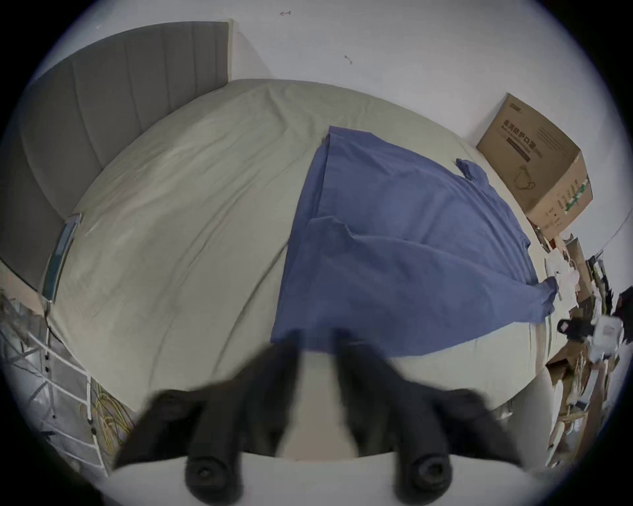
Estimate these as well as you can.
- Where along the depth axis is the spot at pixel (331,180), counting from the camera?
Options: 0.156 m | 0.250 m | 0.097 m | 0.400 m
- 0.250 m
- By how much does the camera's distance to the spot at pixel (357,105) exceed its distance to the spot at pixel (369,144)?
Options: 0.438 m | 0.277 m | 0.110 m | 0.175 m
- 0.175 m
- Which is farther from the spot the photo was taken from, the spot at pixel (171,152) or the spot at pixel (280,113)?
Options: the spot at pixel (171,152) | the spot at pixel (280,113)
- the spot at pixel (280,113)
- the spot at pixel (220,291) or the spot at pixel (281,123) nearer to camera
Options: the spot at pixel (220,291) | the spot at pixel (281,123)
- the spot at pixel (220,291)
- how far between the spot at pixel (220,291) and the spot at pixel (331,180)
Options: 0.096 m | 0.199 m
- 0.199 m
